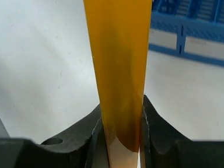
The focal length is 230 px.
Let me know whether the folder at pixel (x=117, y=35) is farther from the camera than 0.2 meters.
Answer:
no
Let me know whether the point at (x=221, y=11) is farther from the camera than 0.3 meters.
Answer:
yes
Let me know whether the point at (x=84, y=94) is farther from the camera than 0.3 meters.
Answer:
yes
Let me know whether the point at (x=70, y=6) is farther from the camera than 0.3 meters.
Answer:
yes
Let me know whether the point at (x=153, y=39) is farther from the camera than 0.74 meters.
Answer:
no
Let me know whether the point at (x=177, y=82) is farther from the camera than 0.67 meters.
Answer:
no
